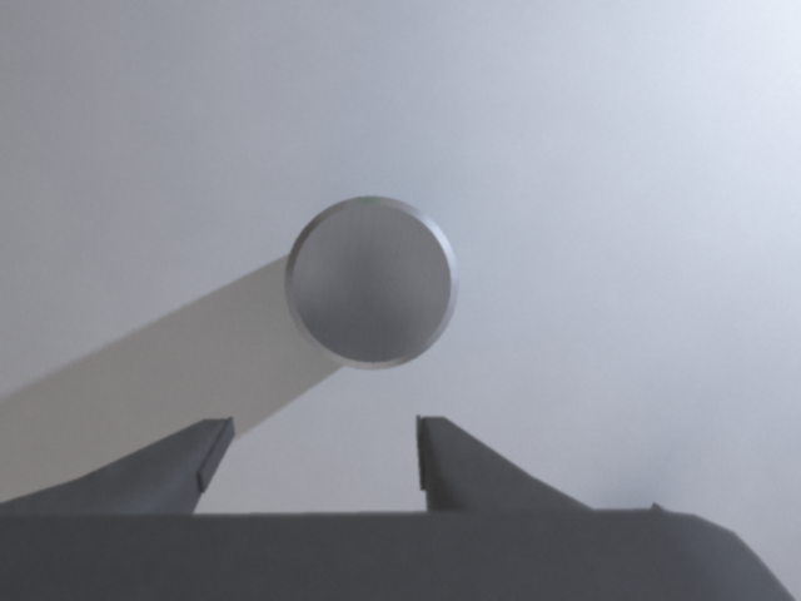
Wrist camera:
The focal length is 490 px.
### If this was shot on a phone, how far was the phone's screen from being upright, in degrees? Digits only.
84

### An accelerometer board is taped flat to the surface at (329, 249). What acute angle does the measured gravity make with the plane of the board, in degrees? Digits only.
90

